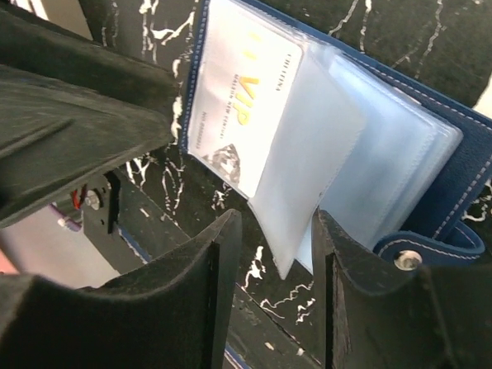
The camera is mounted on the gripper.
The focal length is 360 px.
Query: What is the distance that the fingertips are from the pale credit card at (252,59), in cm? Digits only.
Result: 7.6
